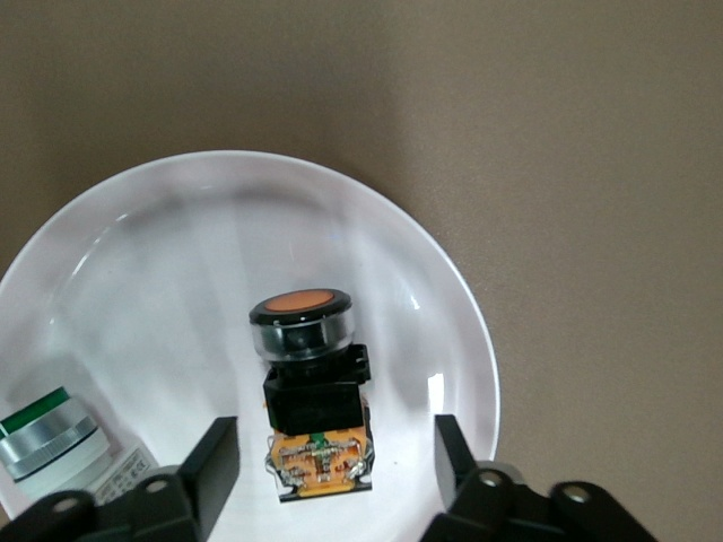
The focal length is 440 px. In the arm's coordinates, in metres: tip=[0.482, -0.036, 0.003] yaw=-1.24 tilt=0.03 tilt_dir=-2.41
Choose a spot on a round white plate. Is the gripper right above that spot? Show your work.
Round white plate: pixel (131, 293)
Going straight down, the gripper lands at: (335, 431)
Offset right in the image ≈ -0.076 m
Offset up in the image ≈ 0.053 m
Image right, in the arm's axes = (cos(yaw), sin(yaw)) = (cos(-1.24), sin(-1.24)) = (0.325, -0.946)
Image up, in the arm's axes = (-sin(yaw), cos(yaw)) = (0.946, 0.325)
Move = offset right × image right + offset up × image up = -0.076 × (0.325, -0.946) + 0.053 × (0.946, 0.325) = (0.025, 0.089) m
New position = tip + move = (0.482, -0.036) + (0.025, 0.089) = (0.507, 0.053) m
Length of the move = √(0.025² + 0.089²) = 0.092 m
Lined up (within 0.02 m)? 0.092 ≥ 0.02, so no
